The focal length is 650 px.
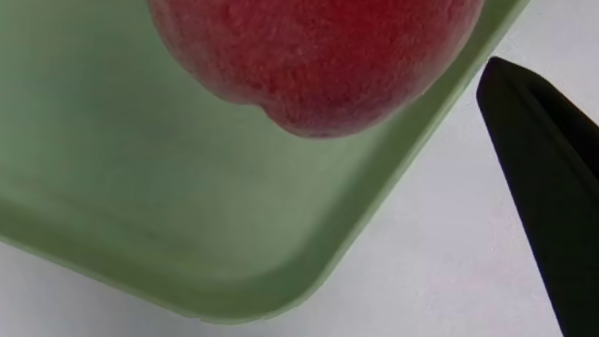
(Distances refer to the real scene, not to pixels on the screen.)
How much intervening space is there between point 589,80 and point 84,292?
0.178 metres

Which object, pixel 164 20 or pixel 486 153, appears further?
pixel 486 153

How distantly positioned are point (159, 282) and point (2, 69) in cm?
9.1

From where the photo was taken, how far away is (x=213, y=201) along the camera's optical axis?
213 mm

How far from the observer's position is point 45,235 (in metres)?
0.213

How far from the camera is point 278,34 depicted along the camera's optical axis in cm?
11.2

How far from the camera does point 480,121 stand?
8.23 inches

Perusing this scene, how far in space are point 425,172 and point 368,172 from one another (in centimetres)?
1.9

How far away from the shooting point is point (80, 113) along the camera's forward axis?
7.57 inches

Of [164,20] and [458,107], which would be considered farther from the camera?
[458,107]

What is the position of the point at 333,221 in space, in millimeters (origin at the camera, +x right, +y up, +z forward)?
(10, -17, 220)

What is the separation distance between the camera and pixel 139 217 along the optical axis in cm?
21.4

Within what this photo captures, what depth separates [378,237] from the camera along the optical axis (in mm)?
228

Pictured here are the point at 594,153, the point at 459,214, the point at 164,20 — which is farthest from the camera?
the point at 459,214

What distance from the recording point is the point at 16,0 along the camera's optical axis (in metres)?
0.172

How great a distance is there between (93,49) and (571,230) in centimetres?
13.5

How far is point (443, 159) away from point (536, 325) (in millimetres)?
79

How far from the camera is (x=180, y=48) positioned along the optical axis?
0.129m

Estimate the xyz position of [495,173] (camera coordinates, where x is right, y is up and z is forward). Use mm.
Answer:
(60, -1, 219)

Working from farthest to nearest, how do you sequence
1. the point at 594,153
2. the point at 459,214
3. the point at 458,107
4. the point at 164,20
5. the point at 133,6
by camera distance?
the point at 459,214
the point at 458,107
the point at 133,6
the point at 164,20
the point at 594,153

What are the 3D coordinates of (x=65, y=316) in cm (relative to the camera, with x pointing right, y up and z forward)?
(-8.7, -5.6, 23.6)

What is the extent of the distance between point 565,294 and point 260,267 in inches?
5.46
